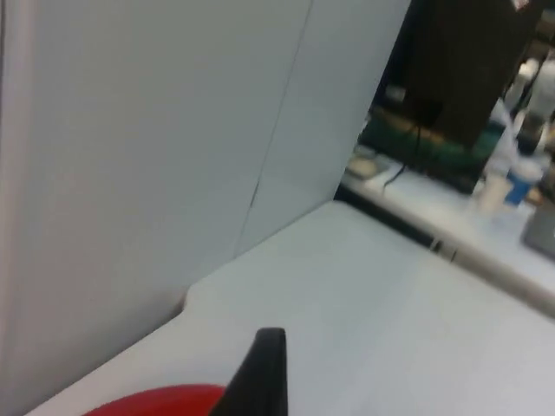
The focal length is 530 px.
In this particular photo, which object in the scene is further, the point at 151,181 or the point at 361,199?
the point at 361,199

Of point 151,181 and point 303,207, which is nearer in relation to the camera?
point 151,181

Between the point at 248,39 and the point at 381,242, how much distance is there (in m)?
0.584

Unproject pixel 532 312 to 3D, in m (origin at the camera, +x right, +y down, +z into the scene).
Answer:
(0.451, 0.171, 0.964)

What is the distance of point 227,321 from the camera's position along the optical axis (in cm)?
69.3

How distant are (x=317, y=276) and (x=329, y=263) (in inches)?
1.99

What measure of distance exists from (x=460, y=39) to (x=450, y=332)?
2.179ft

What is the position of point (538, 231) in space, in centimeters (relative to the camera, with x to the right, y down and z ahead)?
(59.0, 3.3, 123.2)

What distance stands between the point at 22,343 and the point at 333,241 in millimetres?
578

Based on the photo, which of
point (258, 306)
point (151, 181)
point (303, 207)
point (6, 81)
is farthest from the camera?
point (303, 207)

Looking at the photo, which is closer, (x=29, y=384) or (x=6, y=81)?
(x=6, y=81)

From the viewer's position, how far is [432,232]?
1152 millimetres

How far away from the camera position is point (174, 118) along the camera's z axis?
1.605 feet

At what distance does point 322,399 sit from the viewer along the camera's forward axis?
631 mm

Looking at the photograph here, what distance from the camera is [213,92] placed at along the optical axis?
1.702ft

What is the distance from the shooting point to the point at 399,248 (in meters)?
1.013

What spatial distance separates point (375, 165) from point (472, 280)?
0.456m

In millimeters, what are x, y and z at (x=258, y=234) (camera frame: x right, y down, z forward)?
(-35, 27, 832)

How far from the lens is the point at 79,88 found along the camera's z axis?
1.231 feet

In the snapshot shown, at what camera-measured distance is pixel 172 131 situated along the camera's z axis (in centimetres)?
49.7

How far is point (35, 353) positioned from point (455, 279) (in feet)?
2.372

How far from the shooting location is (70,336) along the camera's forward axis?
54.5 cm

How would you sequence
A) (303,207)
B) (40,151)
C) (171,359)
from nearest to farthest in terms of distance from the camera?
(40,151) → (171,359) → (303,207)
